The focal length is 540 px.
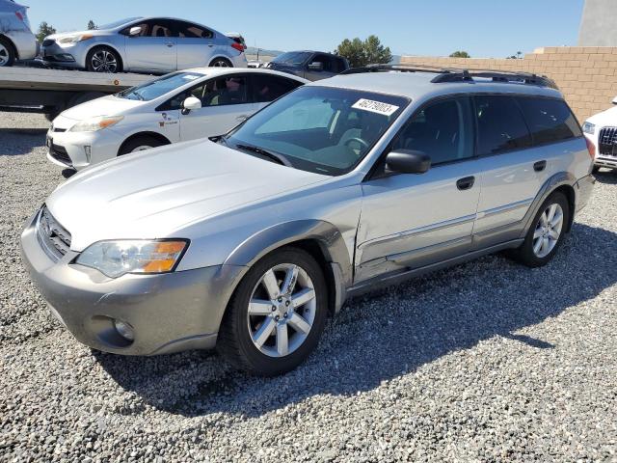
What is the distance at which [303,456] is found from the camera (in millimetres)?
2492

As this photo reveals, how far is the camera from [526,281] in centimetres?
464

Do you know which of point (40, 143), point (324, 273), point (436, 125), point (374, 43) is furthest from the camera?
point (374, 43)

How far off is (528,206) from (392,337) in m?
1.84

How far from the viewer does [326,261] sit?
10.5 ft

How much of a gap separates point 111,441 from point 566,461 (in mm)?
2142

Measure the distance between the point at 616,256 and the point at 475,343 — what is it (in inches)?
110

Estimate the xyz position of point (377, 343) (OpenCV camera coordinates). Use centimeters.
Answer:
(44, 72, 346)

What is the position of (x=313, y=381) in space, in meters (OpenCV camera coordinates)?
(0.03, 0.84, 3.05)

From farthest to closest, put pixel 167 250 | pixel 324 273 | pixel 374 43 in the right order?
pixel 374 43, pixel 324 273, pixel 167 250

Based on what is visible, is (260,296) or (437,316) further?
(437,316)

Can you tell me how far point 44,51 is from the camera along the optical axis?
10070 mm

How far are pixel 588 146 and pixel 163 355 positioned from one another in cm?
427

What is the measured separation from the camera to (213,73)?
24.1 feet

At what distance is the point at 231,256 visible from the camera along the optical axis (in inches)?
106

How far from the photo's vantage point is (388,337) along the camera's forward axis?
140 inches

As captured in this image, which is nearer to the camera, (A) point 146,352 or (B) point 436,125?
(A) point 146,352

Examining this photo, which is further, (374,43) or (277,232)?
(374,43)

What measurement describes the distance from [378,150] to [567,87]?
39.5 feet

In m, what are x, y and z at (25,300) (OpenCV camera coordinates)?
(-1.92, 0.47, 3.68)

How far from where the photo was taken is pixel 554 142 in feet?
15.6

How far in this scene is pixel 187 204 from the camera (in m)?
2.87

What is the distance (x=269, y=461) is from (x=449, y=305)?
6.82 ft
